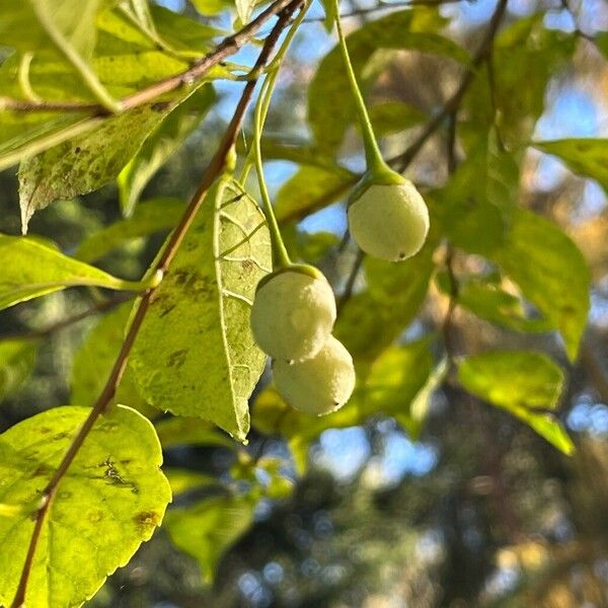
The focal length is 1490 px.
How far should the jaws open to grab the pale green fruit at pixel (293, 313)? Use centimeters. 1.1 centimeters.
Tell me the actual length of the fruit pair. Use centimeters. 2.1 centimeters.
